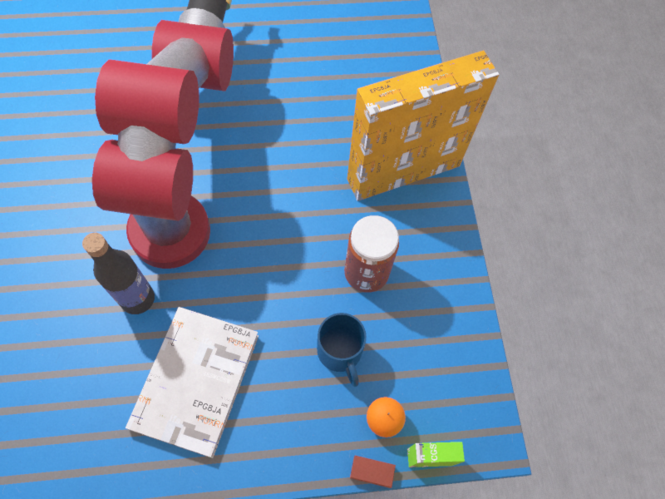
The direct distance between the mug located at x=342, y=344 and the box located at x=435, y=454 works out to 238 millimetres.
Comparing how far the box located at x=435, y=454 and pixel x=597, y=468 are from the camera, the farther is pixel x=597, y=468.
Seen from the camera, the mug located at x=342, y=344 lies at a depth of 1014 millimetres.
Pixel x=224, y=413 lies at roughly 943 millimetres from the camera.
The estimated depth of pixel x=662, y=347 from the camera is 1826 millimetres.
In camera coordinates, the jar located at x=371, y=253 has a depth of 923 millimetres.
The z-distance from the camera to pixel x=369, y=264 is 936 millimetres.
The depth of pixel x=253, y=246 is 1086 millimetres.
